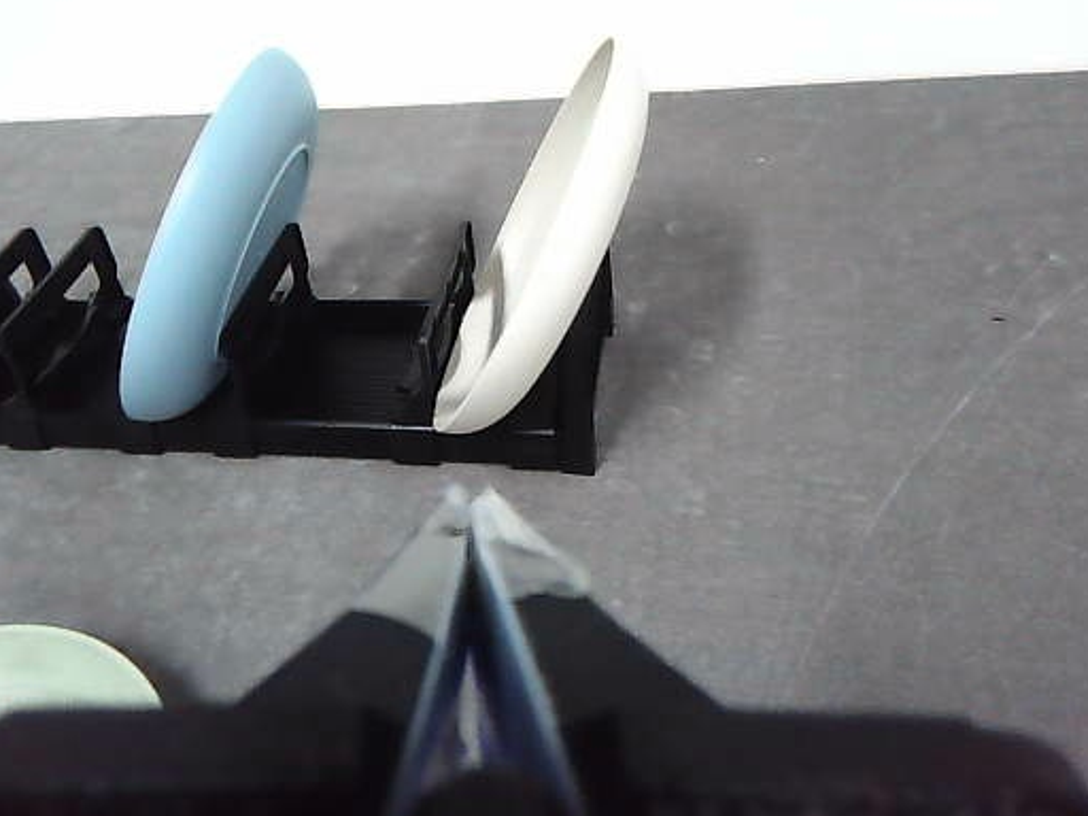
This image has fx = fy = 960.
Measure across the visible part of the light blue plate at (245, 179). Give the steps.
True size ≈ 18.4 cm
Opposite edges: (137, 420), (297, 66)
Size in pixels = √((297 − 137)² + (420 − 66)²) = 388 px
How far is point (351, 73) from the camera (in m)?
0.822
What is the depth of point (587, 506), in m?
0.448
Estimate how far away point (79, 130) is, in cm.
87.1
